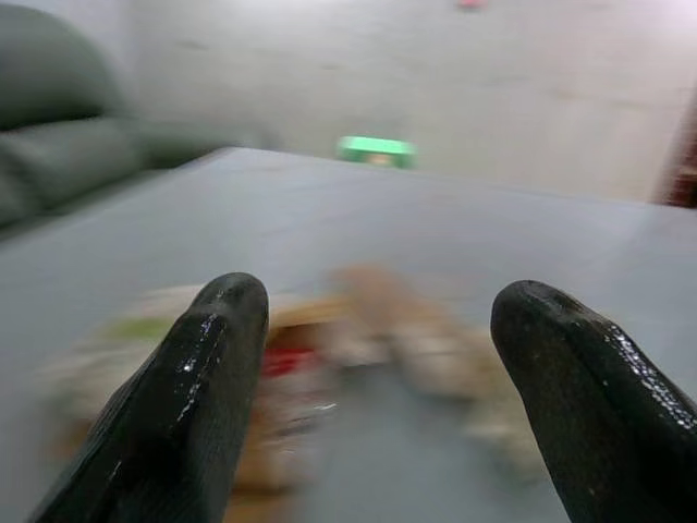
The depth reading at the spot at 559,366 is 3.0 inches.
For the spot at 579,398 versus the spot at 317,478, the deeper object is the spot at 317,478.
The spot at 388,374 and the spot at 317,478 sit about 3.1 inches from each other.
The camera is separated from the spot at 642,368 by 2.6 inches.
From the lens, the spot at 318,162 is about 35.3 inches away.
